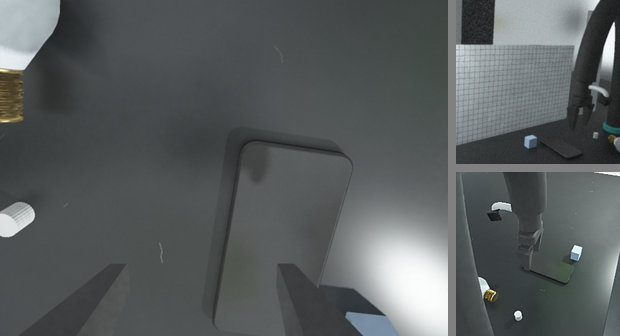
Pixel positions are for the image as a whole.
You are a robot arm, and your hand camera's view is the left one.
| jaw tips to the phone forward along the tool axis | 63 mm |
| jaw tips to the cap forward along the tool axis | 57 mm |
| the cap L/R of the fingertips | left |
| sideways offset of the phone from fingertips | 42 mm to the right |
